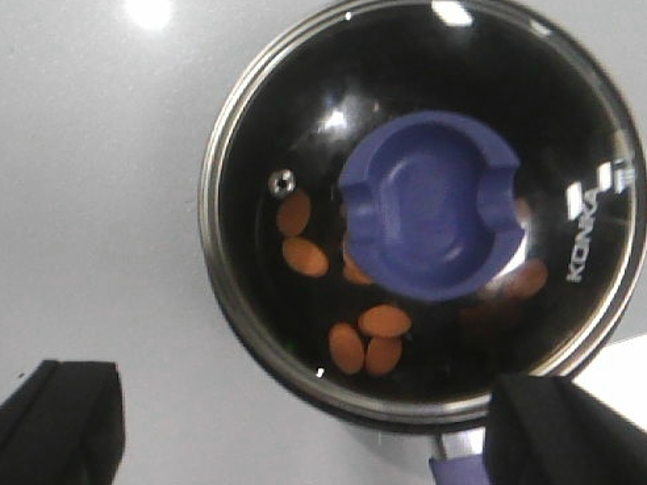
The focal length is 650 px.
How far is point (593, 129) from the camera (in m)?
0.25
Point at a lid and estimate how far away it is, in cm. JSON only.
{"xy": [424, 183], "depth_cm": 20.4}
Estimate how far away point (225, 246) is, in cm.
25.8
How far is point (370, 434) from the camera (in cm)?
34.2
